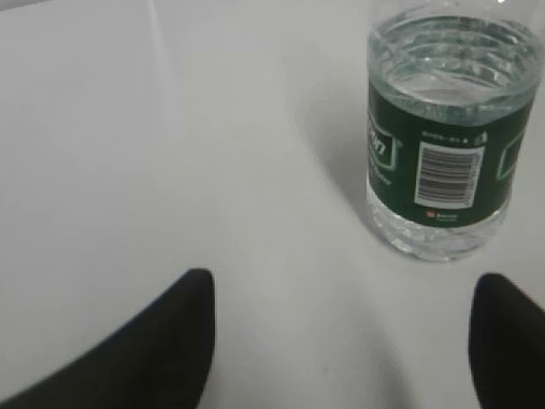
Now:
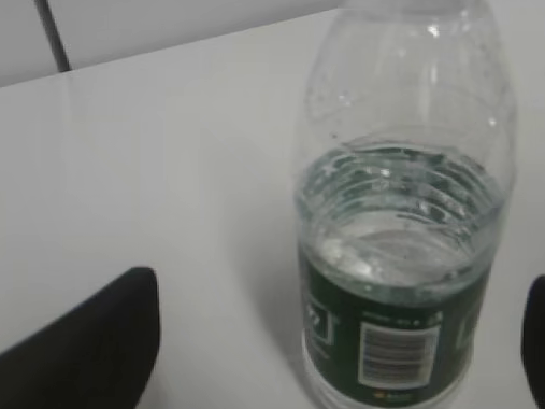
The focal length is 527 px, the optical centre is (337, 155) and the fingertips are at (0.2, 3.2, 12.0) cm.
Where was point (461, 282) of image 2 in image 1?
[505, 106]
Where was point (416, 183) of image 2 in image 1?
[470, 43]
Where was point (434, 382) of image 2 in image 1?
[477, 206]
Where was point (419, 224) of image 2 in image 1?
[471, 83]
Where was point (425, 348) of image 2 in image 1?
[471, 168]
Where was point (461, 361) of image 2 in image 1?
[500, 194]
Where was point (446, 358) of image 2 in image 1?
[488, 186]
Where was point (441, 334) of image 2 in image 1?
[484, 156]
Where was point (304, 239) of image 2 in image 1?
[376, 74]
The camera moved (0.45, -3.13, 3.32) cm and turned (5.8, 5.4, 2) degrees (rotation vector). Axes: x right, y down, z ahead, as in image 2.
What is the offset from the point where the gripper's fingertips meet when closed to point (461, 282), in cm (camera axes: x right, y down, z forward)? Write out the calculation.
Same point in image 1: (505, 106)
Lens distortion: small
Without the rotation = (505, 106) rotated by (-5.8, -5.4, -2) degrees = (450, 155)
Parallax in y = 155 - 282 = -127 px
Pixels from centre = 155 - 155 = 0 px
Depth = (focal length * move down - pixels from centre * move ahead) / parallax = (527 * (-3.13) - 0 * 3.32) / (-127) = (-1649.51 - 0) / (-127) = -1649.51 / (-127) = 13.0 cm
Right of the camera = (x - centre x) * depth / focal length = (461 - 337) * 13.0 / 527 = 3.1 cm
Down from the camera = (y - centre y) * depth / focal length = (282 - 155) * 13.0 / 527 = 3.1 cm
Offset = (right, down, depth) - fingertips = (3.1, 3.1, 13.0) - (0.2, 3.2, 12.0) = (2.9, -0.1, 1.0) cm
Between the fingers? maybe
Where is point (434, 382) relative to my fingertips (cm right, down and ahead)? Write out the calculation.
Same point in image 1: (477, 206)
Lens distortion: small
Without the rotation = (477, 206) rotated by (-5.8, -5.4, -2) degrees = (429, 255)
Parallax in y = 255 - 382 = -127 px
Pixels from centre = 255 - 155 = 100 px
Depth = (focal length * move down - pixels from centre * move ahead) / parallax = (527 * (-3.13) - 100 * 3.32) / (-127) = (-1649.51 - 332) / (-127) = -1981.51 / (-127) = 15.6 cm
Right of the camera = (x - centre x) * depth / focal length = (434 - 337) * 15.6 / 527 = 2.9 cm
Down from the camera = (y - centre y) * depth / focal length = (382 - 155) * 15.6 / 527 = 6.7 cm
Offset = (right, down, depth) - fingertips = (2.9, 6.7, 15.6) - (0.2, 3.2, 12.0) = (2.7, 3.5, 3.6) cm
Between the fingers? no
